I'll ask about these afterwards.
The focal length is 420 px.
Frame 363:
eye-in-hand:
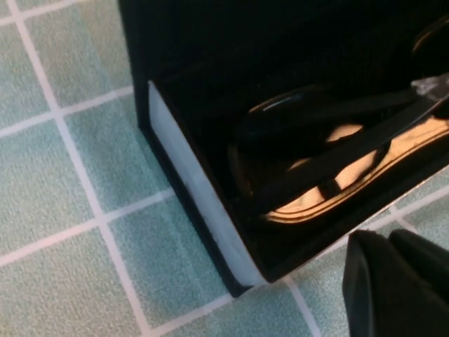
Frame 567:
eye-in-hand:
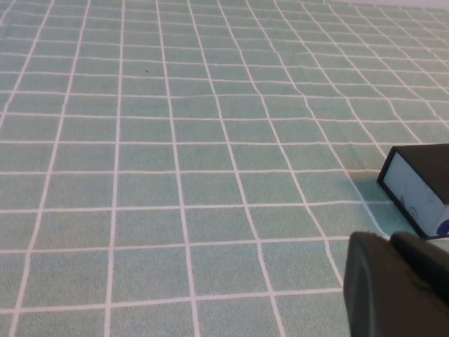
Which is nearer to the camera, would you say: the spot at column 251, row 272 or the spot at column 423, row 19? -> the spot at column 251, row 272
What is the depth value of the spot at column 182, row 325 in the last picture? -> 23.6 cm
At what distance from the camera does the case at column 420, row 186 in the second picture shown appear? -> 30.8 cm
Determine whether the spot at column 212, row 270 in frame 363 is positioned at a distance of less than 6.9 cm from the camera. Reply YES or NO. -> NO
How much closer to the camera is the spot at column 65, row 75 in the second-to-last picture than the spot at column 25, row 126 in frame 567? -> 20.5 cm
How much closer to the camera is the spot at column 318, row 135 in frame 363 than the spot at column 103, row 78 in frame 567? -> 29.0 cm
